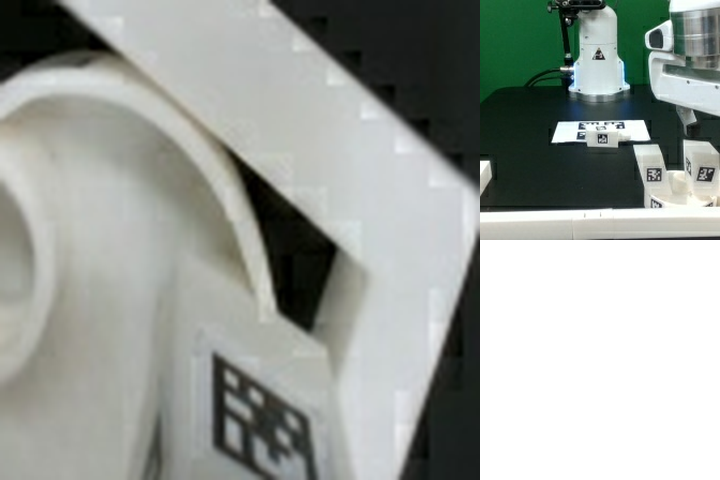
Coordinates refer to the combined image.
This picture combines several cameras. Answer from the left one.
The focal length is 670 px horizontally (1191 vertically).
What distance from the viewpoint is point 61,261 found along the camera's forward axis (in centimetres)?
17.3

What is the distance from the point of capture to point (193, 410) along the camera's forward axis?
109 mm

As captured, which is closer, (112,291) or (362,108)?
(362,108)

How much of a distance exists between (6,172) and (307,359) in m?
0.070

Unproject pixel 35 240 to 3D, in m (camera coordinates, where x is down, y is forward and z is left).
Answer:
(0.000, 0.152, 0.046)

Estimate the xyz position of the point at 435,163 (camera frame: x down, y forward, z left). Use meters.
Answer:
(-0.010, 0.156, -0.045)

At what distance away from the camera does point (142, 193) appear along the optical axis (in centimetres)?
17.2

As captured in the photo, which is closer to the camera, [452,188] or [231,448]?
[231,448]

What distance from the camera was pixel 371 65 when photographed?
0.590ft

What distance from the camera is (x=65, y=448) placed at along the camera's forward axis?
180 mm

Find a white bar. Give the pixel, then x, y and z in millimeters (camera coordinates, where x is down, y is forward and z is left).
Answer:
[240, 23], at (-27, 147, 0)

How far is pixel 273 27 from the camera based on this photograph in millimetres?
148

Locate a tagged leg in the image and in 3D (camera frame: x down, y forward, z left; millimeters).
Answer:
(282,426), at (19, 119, -8)

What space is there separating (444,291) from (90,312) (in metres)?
0.089

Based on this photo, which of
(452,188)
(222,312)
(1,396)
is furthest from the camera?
(1,396)

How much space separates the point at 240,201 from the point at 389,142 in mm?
35

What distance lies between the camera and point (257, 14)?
14.7 centimetres

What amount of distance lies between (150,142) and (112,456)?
0.050 metres

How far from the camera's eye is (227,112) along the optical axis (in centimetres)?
15.0

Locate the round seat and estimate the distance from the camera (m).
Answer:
(48, 384), 0.178 m
